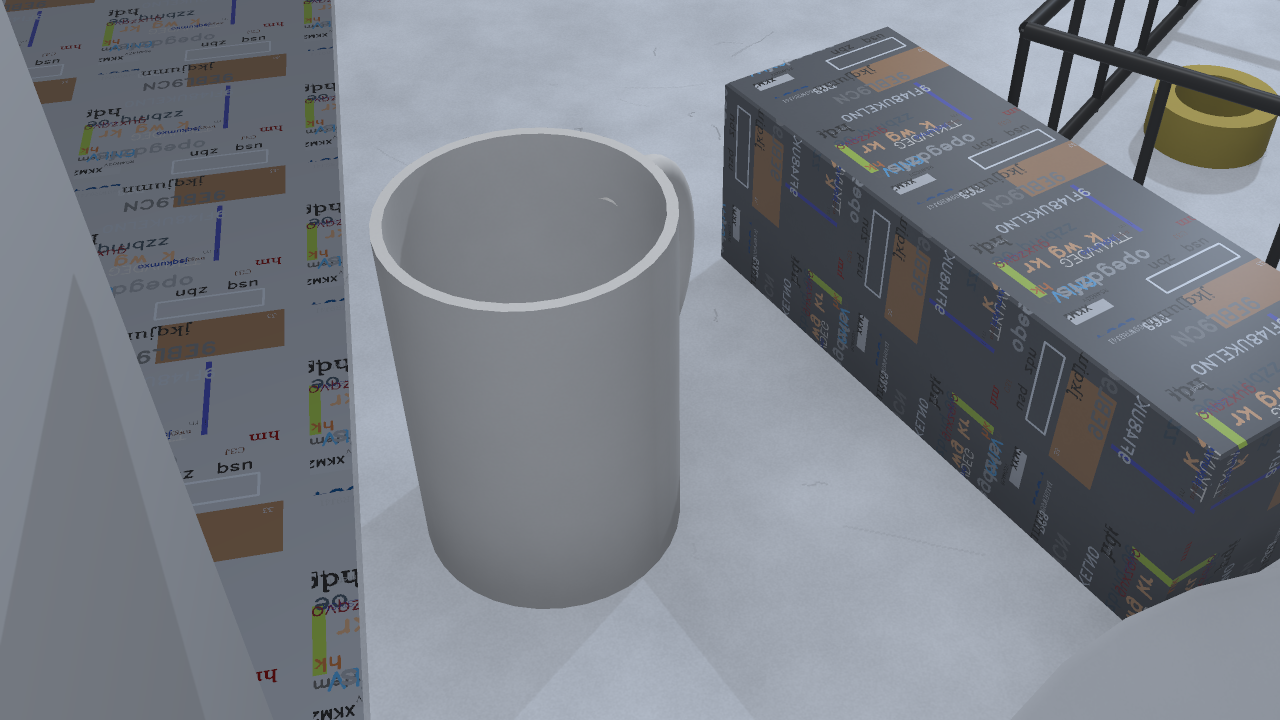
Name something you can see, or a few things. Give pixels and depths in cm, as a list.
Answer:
- box (1018, 311): 35.3 cm

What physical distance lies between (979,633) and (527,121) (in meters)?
0.30

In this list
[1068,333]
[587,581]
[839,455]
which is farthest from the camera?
[839,455]

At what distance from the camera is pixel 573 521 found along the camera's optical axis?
34.9cm

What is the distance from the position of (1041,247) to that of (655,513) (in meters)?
0.13

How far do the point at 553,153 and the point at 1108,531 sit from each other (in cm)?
18.1

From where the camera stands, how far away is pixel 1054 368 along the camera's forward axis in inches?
13.76

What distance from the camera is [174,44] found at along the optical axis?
7.017 feet

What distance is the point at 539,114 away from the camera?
0.56m

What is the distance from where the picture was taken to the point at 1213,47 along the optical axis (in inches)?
23.38

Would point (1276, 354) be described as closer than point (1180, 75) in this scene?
Yes

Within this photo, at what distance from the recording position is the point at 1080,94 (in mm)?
567

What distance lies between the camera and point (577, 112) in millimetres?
565

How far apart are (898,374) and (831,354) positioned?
3.6 cm

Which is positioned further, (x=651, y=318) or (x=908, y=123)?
(x=908, y=123)

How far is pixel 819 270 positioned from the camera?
43.3 cm

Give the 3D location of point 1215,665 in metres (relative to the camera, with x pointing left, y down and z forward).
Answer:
(-0.145, 0.077, 0.333)

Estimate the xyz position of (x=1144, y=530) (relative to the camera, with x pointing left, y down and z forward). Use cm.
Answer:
(-13.1, 4.4, 34.3)
